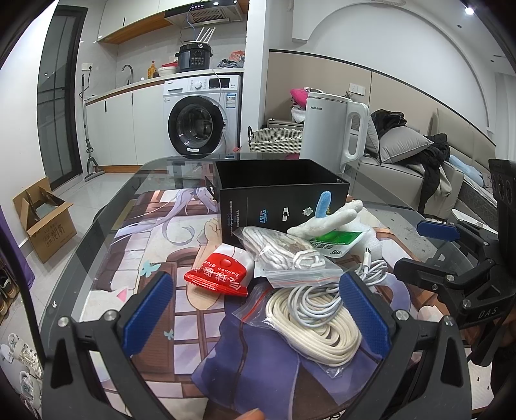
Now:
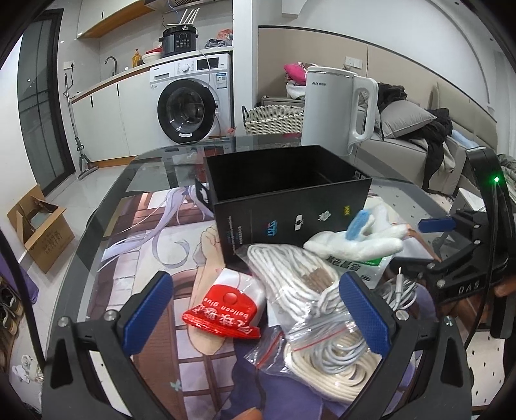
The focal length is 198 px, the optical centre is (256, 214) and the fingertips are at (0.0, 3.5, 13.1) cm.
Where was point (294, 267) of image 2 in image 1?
[279, 242]
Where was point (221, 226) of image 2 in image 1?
[223, 212]
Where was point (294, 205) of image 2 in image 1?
[282, 198]
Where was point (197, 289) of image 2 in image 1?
[198, 261]
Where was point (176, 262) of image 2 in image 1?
[182, 241]
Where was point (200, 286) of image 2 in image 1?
[201, 259]
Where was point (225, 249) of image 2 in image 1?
[224, 232]
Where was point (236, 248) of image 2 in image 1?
[233, 230]
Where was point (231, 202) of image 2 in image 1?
[232, 189]
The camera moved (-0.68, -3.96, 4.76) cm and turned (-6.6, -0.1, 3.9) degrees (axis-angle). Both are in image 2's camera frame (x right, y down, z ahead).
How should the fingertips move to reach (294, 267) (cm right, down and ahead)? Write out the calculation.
Same point in image 1: (279, 242)
Lens distortion: small
With the camera's turn undone = (279, 242) rotated by (6.6, 0.1, -3.9) degrees = (280, 217)
Disparity in y = 217 − 267 = -50 px
Pixels from centre = 217 − 214 = 3 px
Depth = (focal length × move down − pixels from centre × move ahead) ÷ disparity = (198 × (-3.96) − 3 × 4.76) ÷ (-50) = (-784.08 − 14.28) ÷ (-50) = -798.36 ÷ (-50) = 16.0 cm
Right of the camera ≈ 3.2 cm
Down from the camera ≈ 4.4 cm
From the fingertips = (right, down, depth) − fingertips = (3.2, 4.4, 16.0) − (0.0, 3.5, 13.1) = (3.2, 0.9, 2.9) cm
Between the fingers? no
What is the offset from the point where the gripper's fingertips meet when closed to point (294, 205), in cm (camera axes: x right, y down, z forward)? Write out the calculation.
Same point in image 1: (282, 198)
Lens distortion: small
With the camera's turn undone = (282, 198) rotated by (6.6, 0.1, -3.9) degrees = (281, 173)
Disparity in y = 173 − 205 = -32 px
Pixels from centre = 173 − 214 = -41 px
Depth = (focal length × move down − pixels from centre × move ahead) ÷ disparity = (198 × (-3.96) − (-41) × 4.76) ÷ (-32) = (-784.08 − (-195.16)) ÷ (-32) = -588.92 ÷ (-32) = 18.4 cm
Right of the camera = (x − centre x) × depth ÷ focal length = (294 − 256) × 18.4 ÷ 198 = 3.5 cm
Down from the camera = (y − centre y) × depth ÷ focal length = (205 − 214) × 18.4 ÷ 198 = -0.8 cm
From the fingertips = (right, down, depth) − fingertips = (3.5, -0.8, 18.4) − (0.0, 3.5, 13.1) = (3.5, -4.3, 5.3) cm
Between the fingers? no
